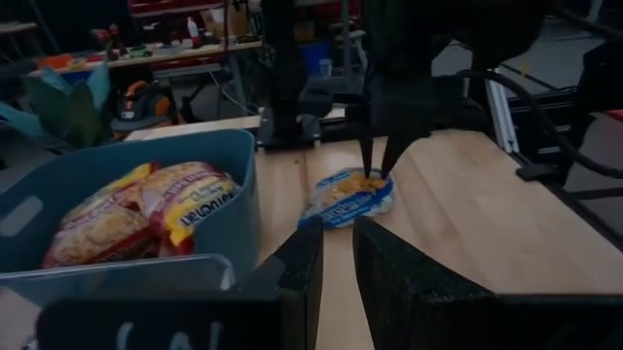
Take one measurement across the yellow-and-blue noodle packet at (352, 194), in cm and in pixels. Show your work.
Actual span ~ 12.7 cm
Edges: (303, 213), (394, 179)
Span in the image = sqrt((394 - 303)**2 + (213 - 179)**2) = 97 px
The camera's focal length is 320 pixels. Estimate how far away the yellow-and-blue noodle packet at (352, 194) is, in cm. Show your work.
Depth = focal length * actual span / span in the image = 320 * 12.7 / 97 = 41.9 cm
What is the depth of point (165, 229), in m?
0.294
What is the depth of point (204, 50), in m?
2.685
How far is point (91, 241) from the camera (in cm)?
32.3
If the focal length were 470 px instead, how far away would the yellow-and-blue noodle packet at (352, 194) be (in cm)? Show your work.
Depth = focal length * actual span / span in the image = 470 * 12.7 / 97 = 61.5 cm
